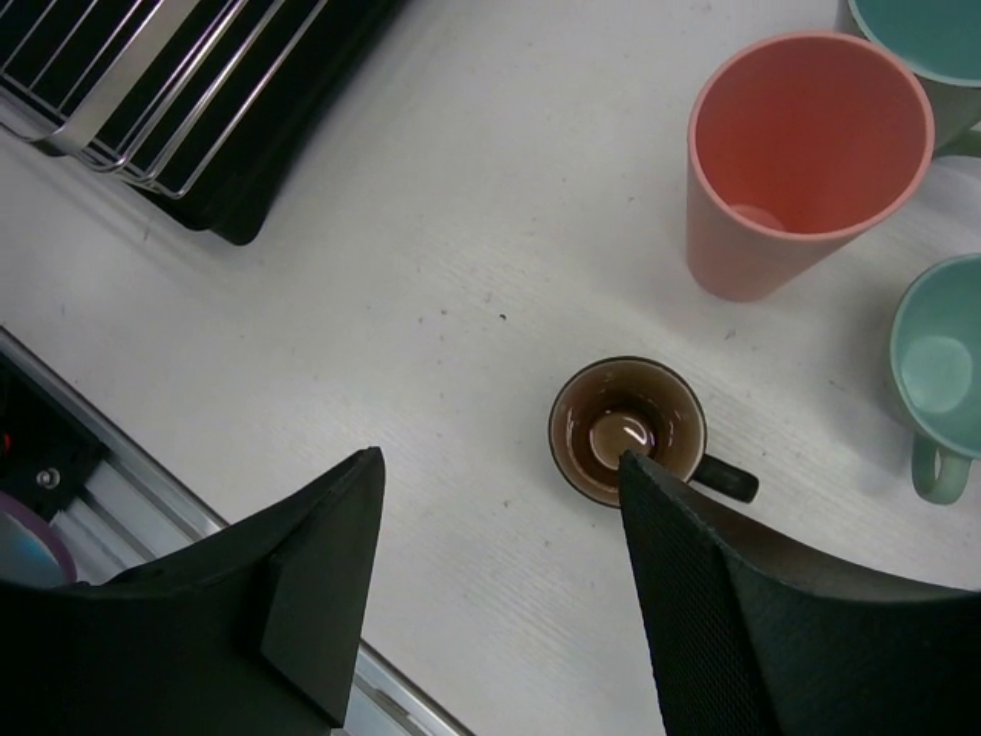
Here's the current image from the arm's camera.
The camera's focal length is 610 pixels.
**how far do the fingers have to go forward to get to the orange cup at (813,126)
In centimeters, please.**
17.1 cm or so.

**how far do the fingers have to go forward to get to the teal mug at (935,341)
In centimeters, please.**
13.7 cm or so.

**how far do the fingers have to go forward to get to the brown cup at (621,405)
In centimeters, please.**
11.8 cm or so.

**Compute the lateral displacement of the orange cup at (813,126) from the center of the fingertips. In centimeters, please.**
13.8 cm right, approximately.

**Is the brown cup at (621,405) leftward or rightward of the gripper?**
Looks like right.

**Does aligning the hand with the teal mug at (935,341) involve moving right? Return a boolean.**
true

